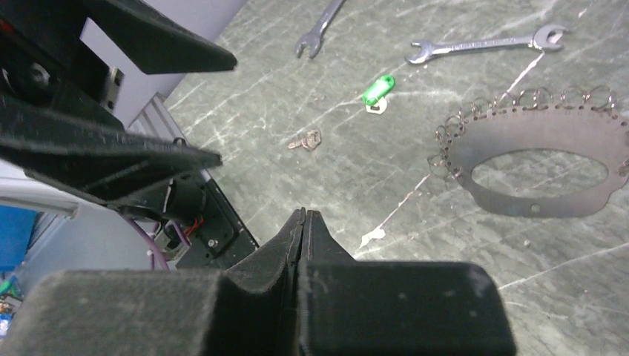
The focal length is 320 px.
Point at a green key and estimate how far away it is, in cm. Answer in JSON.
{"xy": [383, 85], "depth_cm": 42.3}
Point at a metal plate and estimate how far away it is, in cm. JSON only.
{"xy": [586, 133], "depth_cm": 30.9}
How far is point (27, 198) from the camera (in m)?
0.610
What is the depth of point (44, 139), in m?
0.145
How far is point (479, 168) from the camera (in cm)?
34.3
